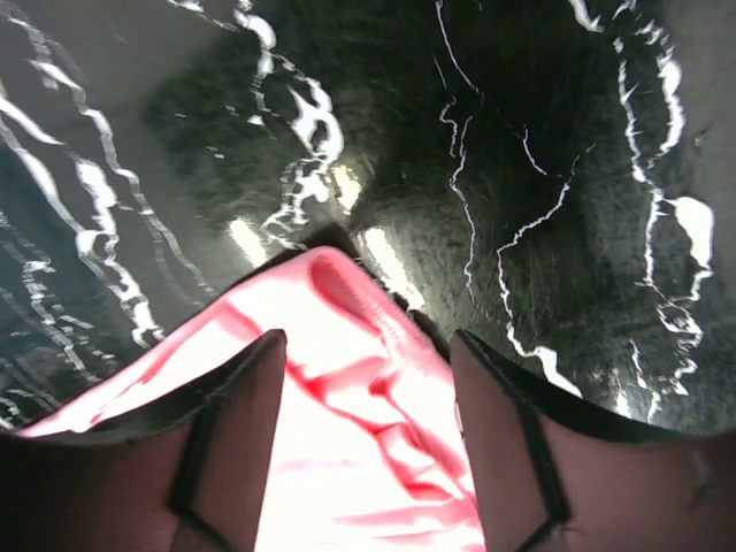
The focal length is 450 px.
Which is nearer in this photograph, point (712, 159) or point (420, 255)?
point (712, 159)

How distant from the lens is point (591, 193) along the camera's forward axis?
142mm

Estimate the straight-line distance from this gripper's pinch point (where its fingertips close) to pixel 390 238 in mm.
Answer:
41

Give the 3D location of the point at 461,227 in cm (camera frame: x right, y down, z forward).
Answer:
(3.2, -1.9, 16.0)

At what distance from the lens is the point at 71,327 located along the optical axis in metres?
0.250

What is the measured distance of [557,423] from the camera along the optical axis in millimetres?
73

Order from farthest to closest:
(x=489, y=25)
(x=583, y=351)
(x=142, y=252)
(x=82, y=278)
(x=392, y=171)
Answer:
(x=82, y=278)
(x=142, y=252)
(x=583, y=351)
(x=392, y=171)
(x=489, y=25)

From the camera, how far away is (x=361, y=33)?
0.133 m

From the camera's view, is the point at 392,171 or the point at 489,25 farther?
the point at 392,171

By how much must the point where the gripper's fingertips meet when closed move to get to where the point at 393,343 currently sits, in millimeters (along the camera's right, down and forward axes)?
(11, 7, 39)

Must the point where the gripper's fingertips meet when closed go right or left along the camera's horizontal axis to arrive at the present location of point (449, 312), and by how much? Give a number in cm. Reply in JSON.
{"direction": "right", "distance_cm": 3.2}

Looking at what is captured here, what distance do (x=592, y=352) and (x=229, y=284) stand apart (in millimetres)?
155

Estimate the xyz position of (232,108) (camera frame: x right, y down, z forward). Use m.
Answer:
(-0.049, -0.060, 0.157)

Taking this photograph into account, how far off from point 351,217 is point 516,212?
2.33 inches

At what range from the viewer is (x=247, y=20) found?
0.457ft

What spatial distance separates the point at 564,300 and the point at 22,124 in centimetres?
22.6

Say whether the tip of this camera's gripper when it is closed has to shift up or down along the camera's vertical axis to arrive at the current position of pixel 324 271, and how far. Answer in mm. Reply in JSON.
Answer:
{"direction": "up", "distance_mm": 23}

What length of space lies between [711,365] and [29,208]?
11.66 inches

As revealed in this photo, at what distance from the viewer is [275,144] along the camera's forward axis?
0.525 feet

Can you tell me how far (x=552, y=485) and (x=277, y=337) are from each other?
0.090m

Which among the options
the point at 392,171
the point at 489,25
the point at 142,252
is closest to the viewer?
the point at 489,25

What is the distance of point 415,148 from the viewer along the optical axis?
0.148m

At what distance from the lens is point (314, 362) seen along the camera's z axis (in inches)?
7.88

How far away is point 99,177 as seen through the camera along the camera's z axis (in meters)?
0.188

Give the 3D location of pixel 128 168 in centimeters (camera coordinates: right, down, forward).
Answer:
(-9.9, -4.6, 18.1)

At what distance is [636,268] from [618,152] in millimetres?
42

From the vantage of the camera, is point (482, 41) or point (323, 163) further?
point (323, 163)
